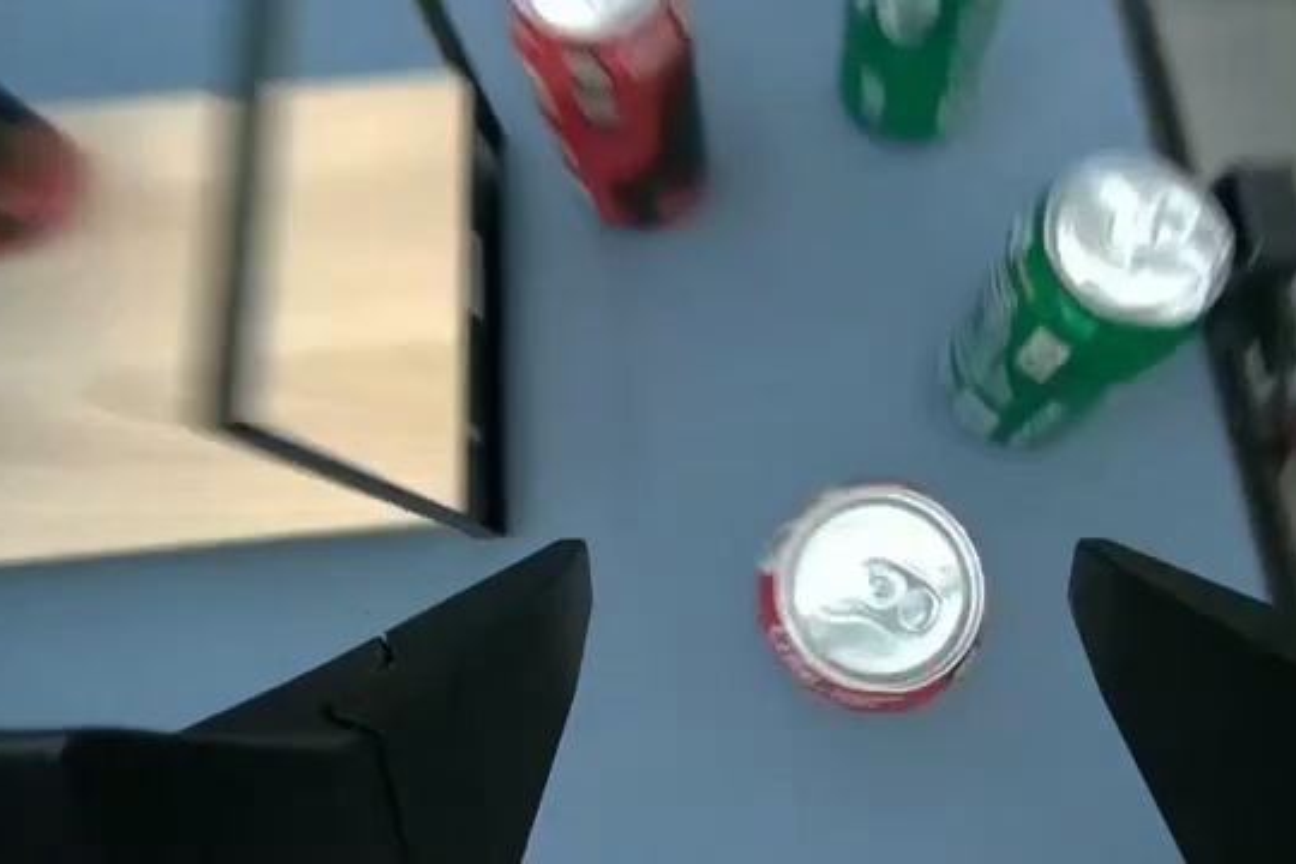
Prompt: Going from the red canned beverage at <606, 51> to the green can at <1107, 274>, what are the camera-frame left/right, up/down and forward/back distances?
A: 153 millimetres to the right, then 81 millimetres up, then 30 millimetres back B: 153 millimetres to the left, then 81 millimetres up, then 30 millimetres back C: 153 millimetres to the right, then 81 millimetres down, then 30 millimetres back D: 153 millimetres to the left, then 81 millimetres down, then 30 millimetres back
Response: C: 153 millimetres to the right, then 81 millimetres down, then 30 millimetres back

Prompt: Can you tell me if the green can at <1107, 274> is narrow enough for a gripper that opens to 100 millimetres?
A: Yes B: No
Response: A: Yes

